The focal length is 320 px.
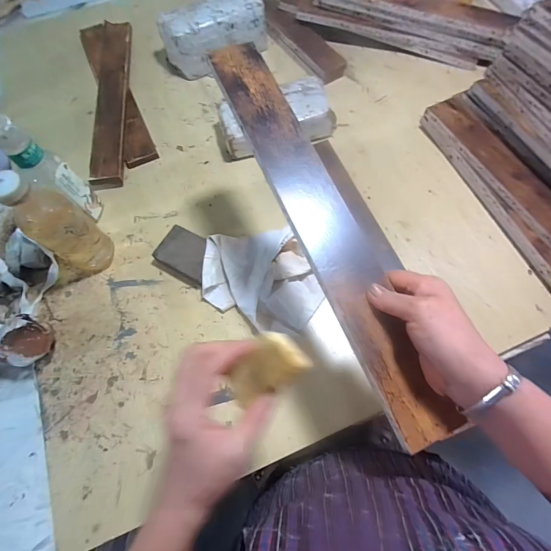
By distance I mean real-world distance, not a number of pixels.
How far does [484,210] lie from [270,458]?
533 millimetres

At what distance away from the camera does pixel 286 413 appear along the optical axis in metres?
0.458

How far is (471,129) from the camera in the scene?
0.591 metres

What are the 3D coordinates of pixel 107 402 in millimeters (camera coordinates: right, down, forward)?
(-246, 186, 474)

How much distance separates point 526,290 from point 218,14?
0.772 metres

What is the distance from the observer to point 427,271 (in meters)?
0.538

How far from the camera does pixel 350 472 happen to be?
0.354m

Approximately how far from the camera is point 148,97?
72.6 cm

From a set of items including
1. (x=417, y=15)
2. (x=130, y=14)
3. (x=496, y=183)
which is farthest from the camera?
(x=130, y=14)

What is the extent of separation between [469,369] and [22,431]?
0.583 metres

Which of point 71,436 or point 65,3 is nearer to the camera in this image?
point 71,436

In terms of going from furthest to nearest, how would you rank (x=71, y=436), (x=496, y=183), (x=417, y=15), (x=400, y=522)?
(x=417, y=15) > (x=496, y=183) > (x=71, y=436) > (x=400, y=522)

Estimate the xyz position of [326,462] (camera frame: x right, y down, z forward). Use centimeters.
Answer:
(6.2, 22.5, 38.9)

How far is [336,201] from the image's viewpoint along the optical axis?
33.3 centimetres

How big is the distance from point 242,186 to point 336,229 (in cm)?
34.0

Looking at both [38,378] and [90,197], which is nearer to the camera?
[38,378]

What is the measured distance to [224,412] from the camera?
249mm

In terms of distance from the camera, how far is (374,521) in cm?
23.8

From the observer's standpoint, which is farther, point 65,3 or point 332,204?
point 65,3

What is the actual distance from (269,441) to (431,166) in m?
0.559

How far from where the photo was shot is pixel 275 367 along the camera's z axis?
0.254m

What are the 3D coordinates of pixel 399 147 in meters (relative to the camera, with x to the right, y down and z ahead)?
(0.245, -0.252, 0.638)

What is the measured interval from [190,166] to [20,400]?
1.587 ft
